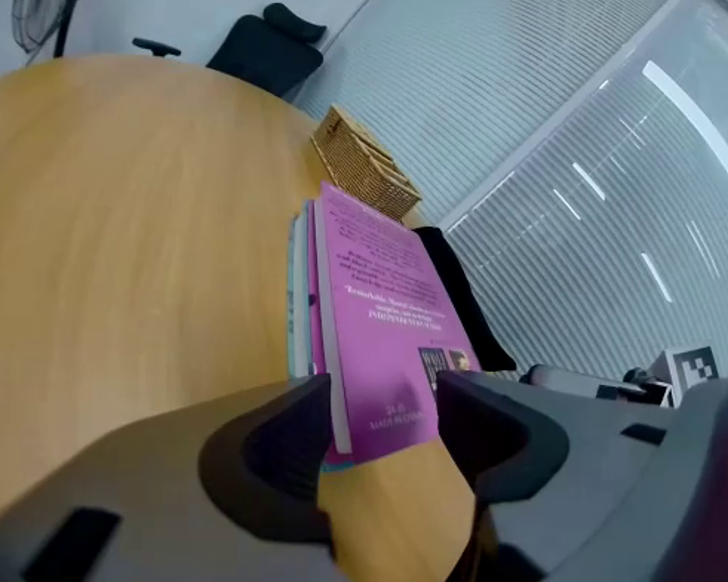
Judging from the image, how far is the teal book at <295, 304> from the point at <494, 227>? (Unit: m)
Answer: 0.596
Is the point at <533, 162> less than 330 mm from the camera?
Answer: No
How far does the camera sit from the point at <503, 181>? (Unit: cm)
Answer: 51.0
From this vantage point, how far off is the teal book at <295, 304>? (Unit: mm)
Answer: 179
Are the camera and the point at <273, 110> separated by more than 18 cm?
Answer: Yes
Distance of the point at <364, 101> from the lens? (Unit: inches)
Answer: 27.2
